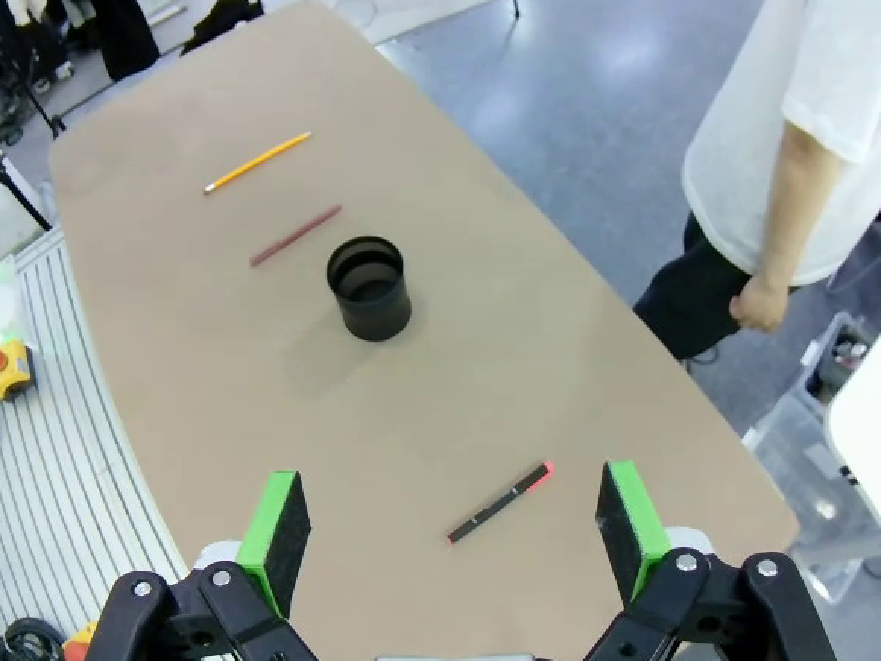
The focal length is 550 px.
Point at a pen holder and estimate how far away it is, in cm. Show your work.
Pixel: (363, 271)
Endpoints: (359, 237), (377, 341)
Apparent span = sqrt((377 - 359)^2 + (341 - 237)^2) = 106 px
True span: about 12.1 cm
Depth = focal length * true span / apparent span = 550 * 12.1 / 106 = 62.8 cm
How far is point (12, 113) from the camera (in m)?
2.207
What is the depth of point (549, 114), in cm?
204.7
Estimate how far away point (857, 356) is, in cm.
134.1
